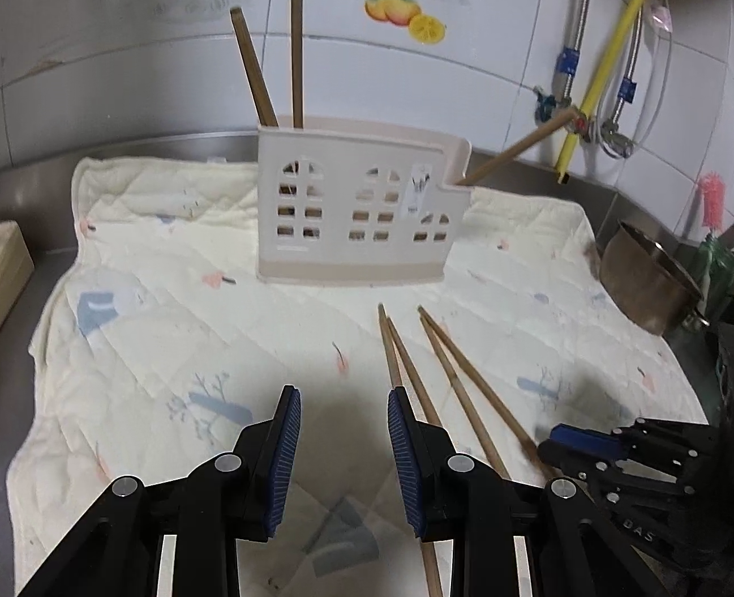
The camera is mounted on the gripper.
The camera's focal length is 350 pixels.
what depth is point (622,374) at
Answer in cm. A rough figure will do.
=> 30 cm
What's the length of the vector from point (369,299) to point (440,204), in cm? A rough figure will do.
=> 11 cm
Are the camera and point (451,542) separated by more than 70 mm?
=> Yes
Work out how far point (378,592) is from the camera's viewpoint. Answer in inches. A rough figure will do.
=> 5 in
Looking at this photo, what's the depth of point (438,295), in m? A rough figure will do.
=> 0.35 m
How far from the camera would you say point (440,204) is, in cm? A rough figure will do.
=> 30 cm
